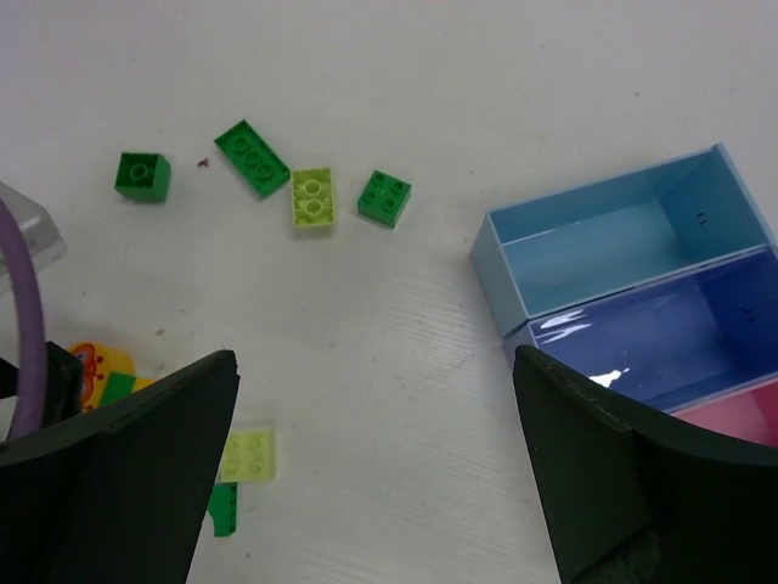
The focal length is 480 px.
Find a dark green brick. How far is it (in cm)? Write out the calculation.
Location: (241, 145)
Edges: (238, 171), (267, 146)
Apparent span = √((267 − 238)² + (171 − 146)²) = 38 px
Real span ≈ 3.0 cm
Distance = focal length × real span / apparent span = 480 × 3.0 / 38 = 37.9 cm
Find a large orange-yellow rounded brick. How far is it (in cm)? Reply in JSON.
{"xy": [101, 359], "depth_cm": 32.1}
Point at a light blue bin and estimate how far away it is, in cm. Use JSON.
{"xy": [550, 254], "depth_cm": 36.7}
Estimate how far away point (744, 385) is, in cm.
27.6
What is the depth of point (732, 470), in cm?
5.3
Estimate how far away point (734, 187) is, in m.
0.31
